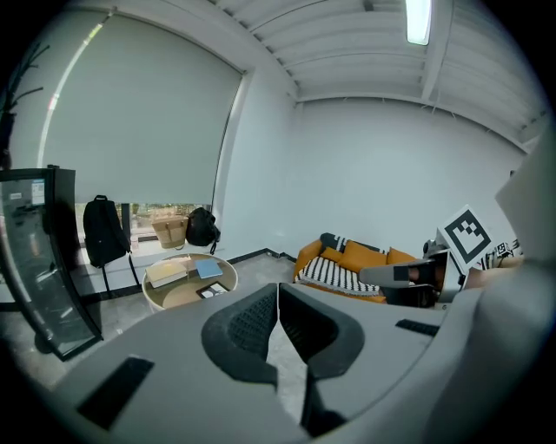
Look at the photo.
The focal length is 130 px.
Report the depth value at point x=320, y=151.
The camera is 188.9 cm from point x=320, y=151.

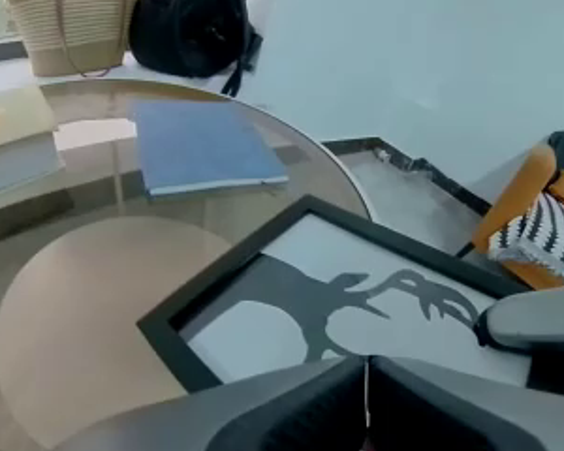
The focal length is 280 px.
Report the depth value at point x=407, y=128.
The camera is 159.9 cm from point x=407, y=128.

